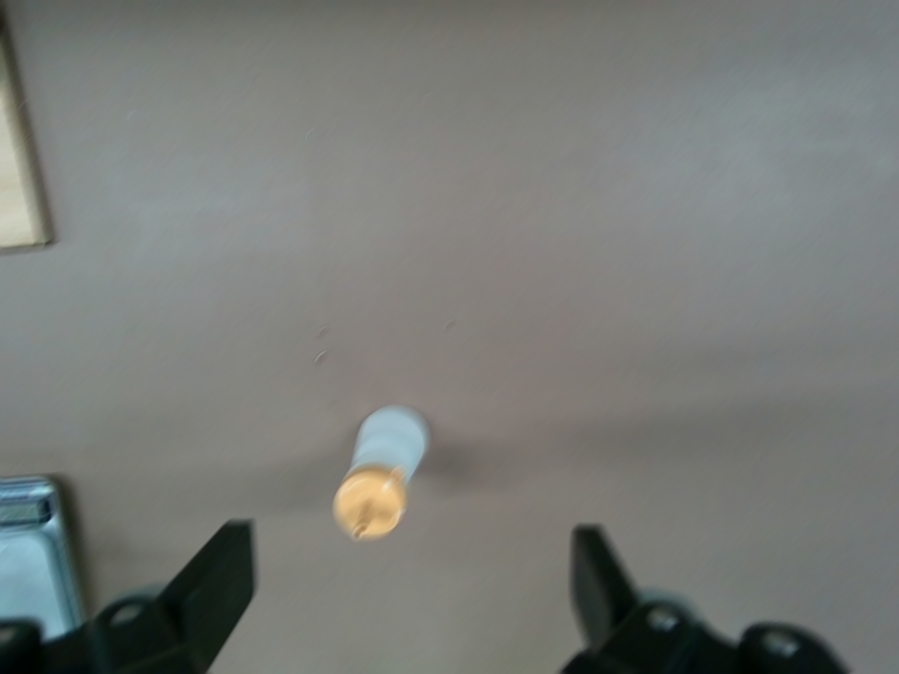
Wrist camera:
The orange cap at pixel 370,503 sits 10 in from the gripper's fingertips.
